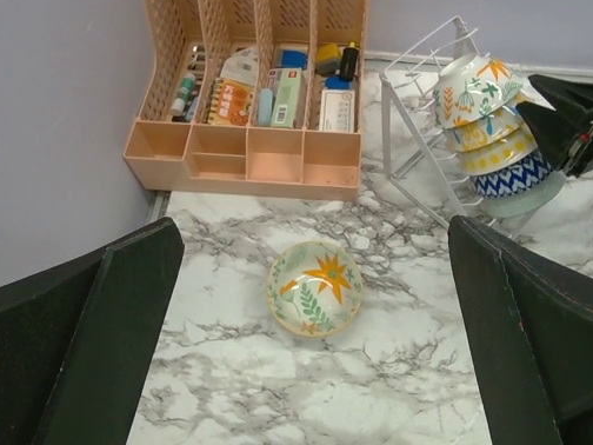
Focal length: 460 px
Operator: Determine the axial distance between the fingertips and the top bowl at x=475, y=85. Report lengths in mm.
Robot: 331
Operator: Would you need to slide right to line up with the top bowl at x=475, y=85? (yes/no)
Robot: Yes.
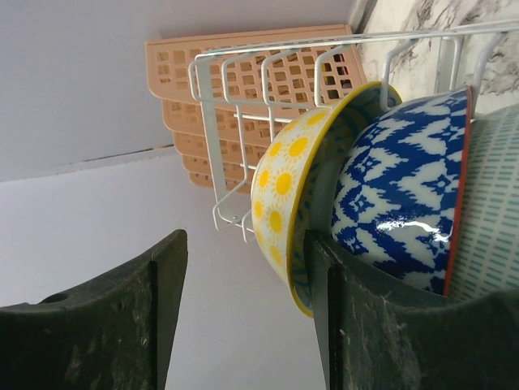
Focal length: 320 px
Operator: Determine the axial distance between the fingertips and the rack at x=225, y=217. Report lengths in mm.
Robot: 107
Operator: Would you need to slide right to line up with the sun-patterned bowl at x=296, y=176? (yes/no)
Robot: Yes.
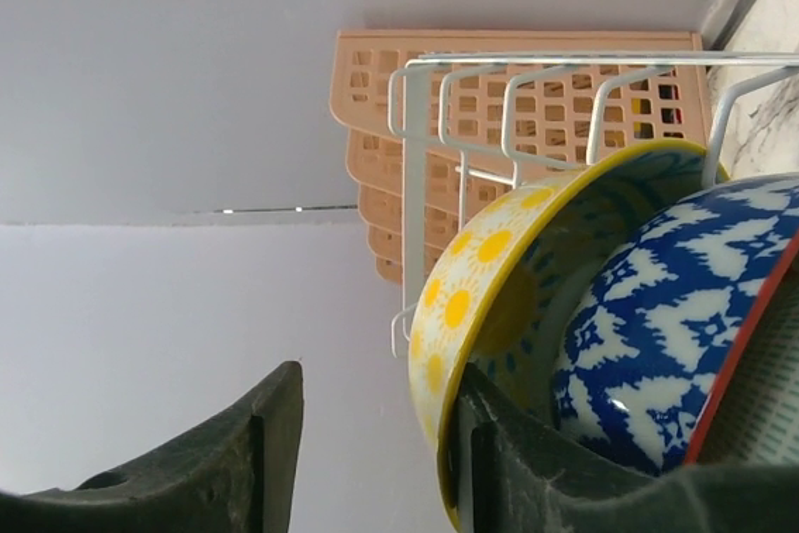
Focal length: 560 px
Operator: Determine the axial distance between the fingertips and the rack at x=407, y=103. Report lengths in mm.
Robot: 172
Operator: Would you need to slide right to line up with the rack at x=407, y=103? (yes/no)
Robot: Yes.
